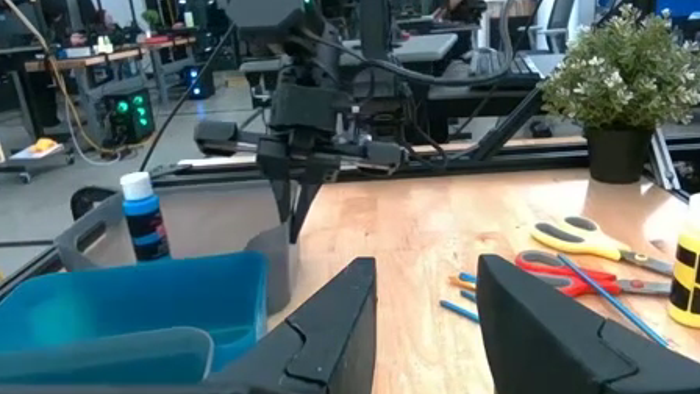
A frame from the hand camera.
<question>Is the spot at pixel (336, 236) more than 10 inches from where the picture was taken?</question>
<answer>yes</answer>
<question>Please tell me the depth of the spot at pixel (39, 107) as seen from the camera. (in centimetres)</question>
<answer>approx. 439.1 centimetres</answer>
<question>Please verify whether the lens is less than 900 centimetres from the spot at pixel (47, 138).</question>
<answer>yes</answer>
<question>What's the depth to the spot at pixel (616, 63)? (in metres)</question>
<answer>approx. 0.583 metres</answer>
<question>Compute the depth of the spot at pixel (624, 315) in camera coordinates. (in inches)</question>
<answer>approx. 15.5 inches</answer>
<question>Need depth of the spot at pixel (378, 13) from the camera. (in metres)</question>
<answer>approx. 0.693 metres</answer>
